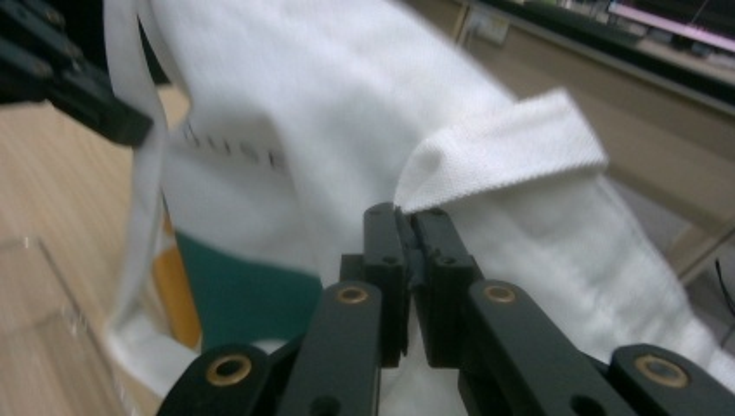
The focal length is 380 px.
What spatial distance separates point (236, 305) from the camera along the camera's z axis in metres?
0.197

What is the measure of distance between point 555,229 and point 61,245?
0.402m

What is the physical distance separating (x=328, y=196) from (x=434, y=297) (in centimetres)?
6.6

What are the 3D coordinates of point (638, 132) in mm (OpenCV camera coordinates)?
(906, -251, 1245)

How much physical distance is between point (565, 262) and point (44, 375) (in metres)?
0.327

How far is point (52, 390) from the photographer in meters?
0.247

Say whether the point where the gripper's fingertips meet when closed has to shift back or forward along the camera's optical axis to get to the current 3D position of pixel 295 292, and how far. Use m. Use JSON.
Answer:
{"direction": "forward", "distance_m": 0.068}

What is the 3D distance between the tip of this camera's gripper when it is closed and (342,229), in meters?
0.028

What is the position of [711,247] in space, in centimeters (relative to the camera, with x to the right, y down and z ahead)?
(116.8, 13.2, 126.8)

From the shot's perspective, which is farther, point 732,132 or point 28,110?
point 732,132

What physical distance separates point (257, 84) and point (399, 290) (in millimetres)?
94

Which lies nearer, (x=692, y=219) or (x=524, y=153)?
(x=524, y=153)

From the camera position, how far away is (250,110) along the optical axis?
5.28 inches

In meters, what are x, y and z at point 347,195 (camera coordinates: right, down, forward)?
(-0.007, -0.005, 0.131)

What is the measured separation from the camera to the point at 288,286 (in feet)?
0.593

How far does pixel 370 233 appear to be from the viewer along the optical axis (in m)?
0.090

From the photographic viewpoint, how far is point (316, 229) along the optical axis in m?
0.141

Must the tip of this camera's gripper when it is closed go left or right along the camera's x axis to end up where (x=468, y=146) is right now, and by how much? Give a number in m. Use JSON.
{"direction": "right", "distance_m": 0.019}

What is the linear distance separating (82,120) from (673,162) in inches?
60.04

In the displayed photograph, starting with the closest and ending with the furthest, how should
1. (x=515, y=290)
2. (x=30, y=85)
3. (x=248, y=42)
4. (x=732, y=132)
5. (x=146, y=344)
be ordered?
(x=515, y=290), (x=248, y=42), (x=30, y=85), (x=146, y=344), (x=732, y=132)

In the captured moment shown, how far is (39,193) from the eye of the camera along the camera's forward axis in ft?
1.234

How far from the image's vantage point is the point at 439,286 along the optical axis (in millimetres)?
76

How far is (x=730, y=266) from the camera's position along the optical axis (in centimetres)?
144.0

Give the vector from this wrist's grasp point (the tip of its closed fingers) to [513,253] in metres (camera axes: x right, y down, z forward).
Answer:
(0.031, 0.006, -0.011)

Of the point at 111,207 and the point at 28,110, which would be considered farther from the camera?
the point at 28,110

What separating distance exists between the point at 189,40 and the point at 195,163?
0.055 m

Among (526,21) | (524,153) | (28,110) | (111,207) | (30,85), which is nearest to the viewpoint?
(524,153)
